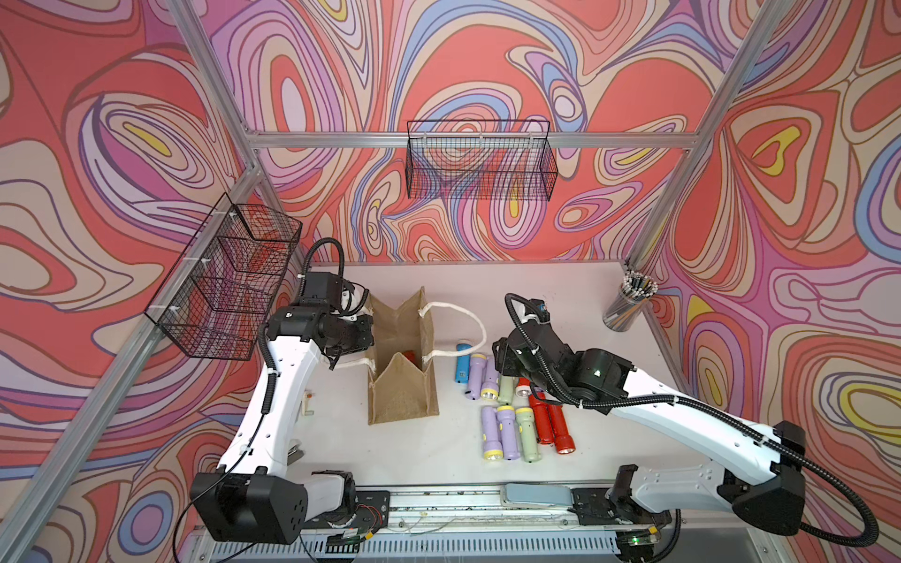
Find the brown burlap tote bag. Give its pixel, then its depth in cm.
(401, 381), 78.1 cm
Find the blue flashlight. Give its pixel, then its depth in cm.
(462, 371), 93.3 cm
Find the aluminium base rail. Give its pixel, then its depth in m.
(486, 520), 0.743 m
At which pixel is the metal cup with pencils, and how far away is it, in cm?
(636, 289), 91.9 cm
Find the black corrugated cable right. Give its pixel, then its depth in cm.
(871, 541), 37.1 cm
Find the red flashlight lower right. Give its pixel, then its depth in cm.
(565, 444), 81.3 cm
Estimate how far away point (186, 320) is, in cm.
67.4
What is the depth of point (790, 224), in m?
0.675
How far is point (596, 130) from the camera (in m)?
0.909
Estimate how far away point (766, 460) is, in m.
0.402
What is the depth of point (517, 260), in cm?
126.9
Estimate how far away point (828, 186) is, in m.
0.608
